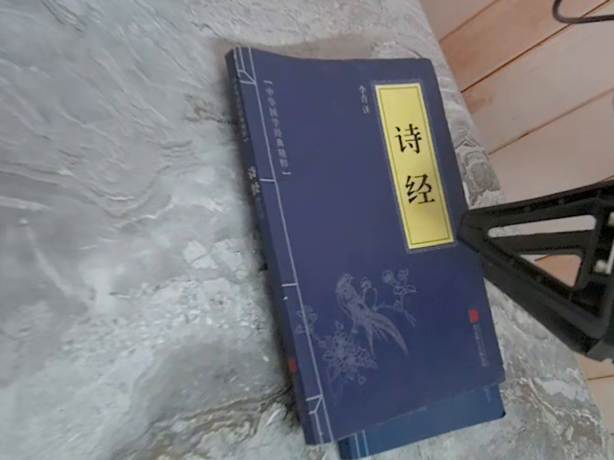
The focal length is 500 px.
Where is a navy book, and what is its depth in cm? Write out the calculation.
Position in the image: (354, 183)
Opposite edges: (327, 60), (405, 413)
Span in the image = sqrt((405 - 327)^2 + (413 - 60)^2) = 362 px
Physical span ≈ 17.7 cm
Depth = focal length * physical span / span in the image = 500 * 17.7 / 362 = 24.4 cm
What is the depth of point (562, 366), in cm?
42.9
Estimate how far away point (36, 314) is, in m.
0.174
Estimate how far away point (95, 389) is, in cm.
18.0
